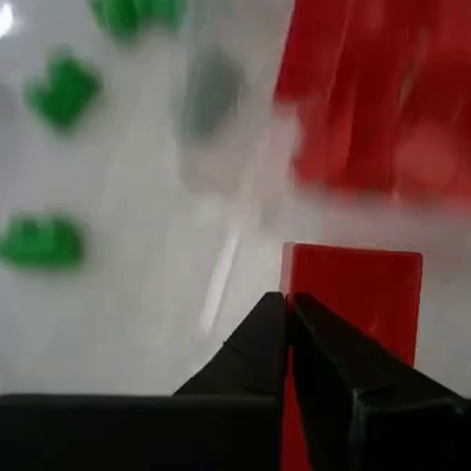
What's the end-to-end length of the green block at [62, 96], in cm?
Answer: 5.6 cm
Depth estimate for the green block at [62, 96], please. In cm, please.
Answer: 36.5 cm
